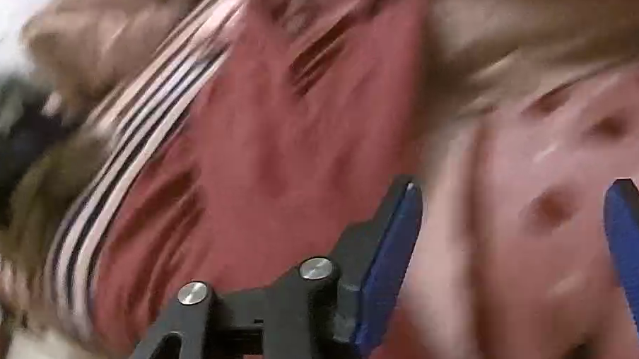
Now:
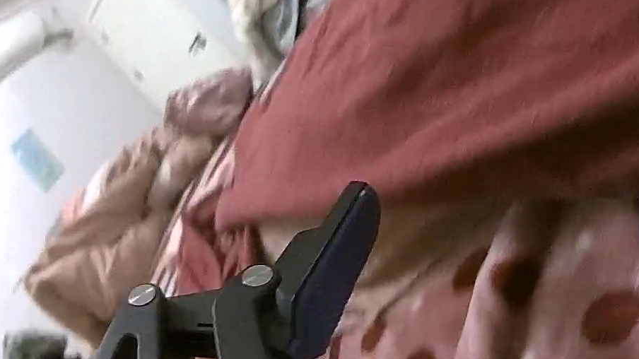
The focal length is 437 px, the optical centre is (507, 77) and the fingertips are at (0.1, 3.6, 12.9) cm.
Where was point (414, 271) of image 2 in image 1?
[605, 58]
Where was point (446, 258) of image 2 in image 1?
[638, 54]
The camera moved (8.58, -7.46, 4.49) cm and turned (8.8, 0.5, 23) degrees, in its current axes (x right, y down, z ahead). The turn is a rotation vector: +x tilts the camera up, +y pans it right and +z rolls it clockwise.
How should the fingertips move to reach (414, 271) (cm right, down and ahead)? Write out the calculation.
Same point in image 1: (605, 58)
Lens distortion: noticeable, but triangulation still works here
Corrected for the turn = (605, 58) rotated by (-8.8, -0.5, -23) degrees = (599, 87)
Parallax in x = 599 − 414 = 185 px
Pixels from centre = 599 − 507 = 92 px
Depth = (focal length × move right − pixels from centre × move ahead) ÷ parallax = (437 × 8.58 − 92 × 4.49) ÷ 185 = (3749.46 − 413.08) ÷ 185 = 3336.38 ÷ 185 = 18.0 cm
Right of the camera ≈ -4.2 cm
Down from the camera ≈ 8.8 cm
From the fingertips = (right, down, depth) − fingertips = (-4.2, 8.8, 18.0) − (0.1, 3.6, 12.9) = (-4.3, 5.2, 5.1) cm
Would closing now pinch that exact spot? no
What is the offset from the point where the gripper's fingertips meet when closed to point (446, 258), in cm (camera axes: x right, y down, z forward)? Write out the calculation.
Same point in image 1: (638, 54)
Lens distortion: noticeable, but triangulation still works here
Corrected for the turn = (638, 54) rotated by (-8.8, -0.5, -23) degrees = (627, 71)
Parallax in y = 71 − 258 = -187 px
Pixels from centre = 71 − 77 = -6 px
Depth = (focal length × move down − pixels from centre × move ahead) ÷ parallax = (437 × (-7.46) − (-6) × 4.49) ÷ (-187) = (-3260.02 − (-26.94)) ÷ (-187) = -3233.08 ÷ (-187) = 17.3 cm
Right of the camera ≈ -2.6 cm
Down from the camera ≈ 7.7 cm
From the fingertips = (right, down, depth) − fingertips = (-2.6, 7.7, 17.3) − (0.1, 3.6, 12.9) = (-2.7, 4.1, 4.4) cm
Would closing now pinch that exact spot? no
